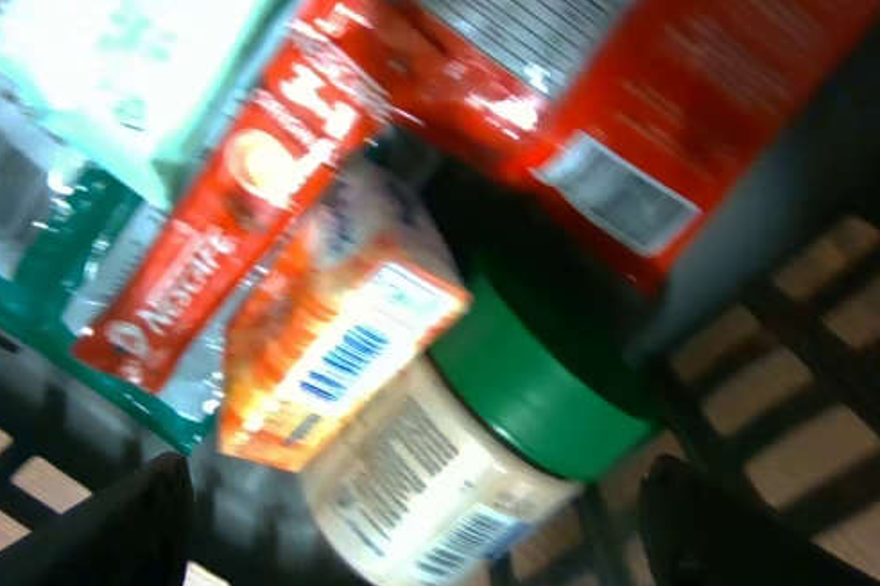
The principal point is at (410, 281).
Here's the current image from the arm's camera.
[request] Measured from the gripper fingertips, where does the barcode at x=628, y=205 sit? Use metres and the camera axes x right, y down, z forward, and give x, y, z.
[reply] (0.059, -0.054, 0.059)
[request] Determine the 3D coordinates of the orange packet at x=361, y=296 in the camera frame, defined as x right, y down, z forward, and express them in metres.
[reply] (-0.011, 0.004, 0.131)
[request] Compute the offset of the red pouch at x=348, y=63 from the fingertips (where they meet when closed) in the camera frame, x right, y down, z forward, in metres.
[reply] (-0.014, -0.086, 0.045)
